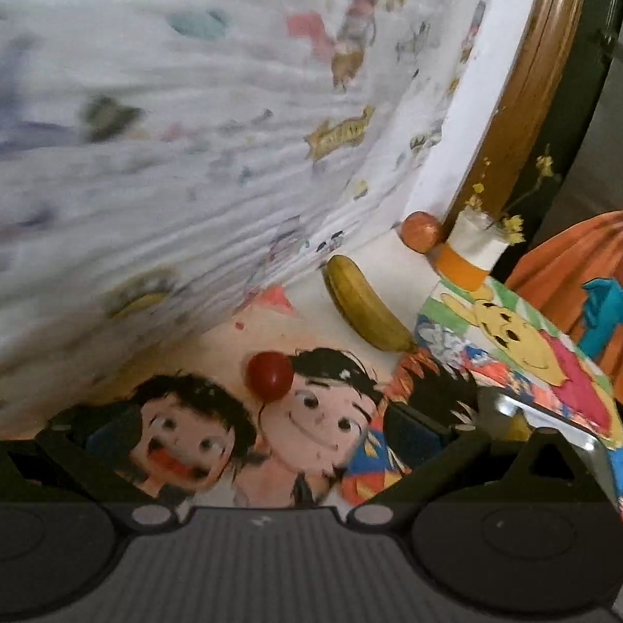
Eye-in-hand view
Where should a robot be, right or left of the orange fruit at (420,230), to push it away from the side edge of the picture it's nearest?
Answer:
right
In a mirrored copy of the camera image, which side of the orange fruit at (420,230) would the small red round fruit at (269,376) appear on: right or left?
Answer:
right
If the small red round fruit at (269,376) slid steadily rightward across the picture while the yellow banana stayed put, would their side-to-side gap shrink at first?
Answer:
yes
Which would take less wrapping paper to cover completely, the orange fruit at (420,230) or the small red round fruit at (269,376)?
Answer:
the small red round fruit
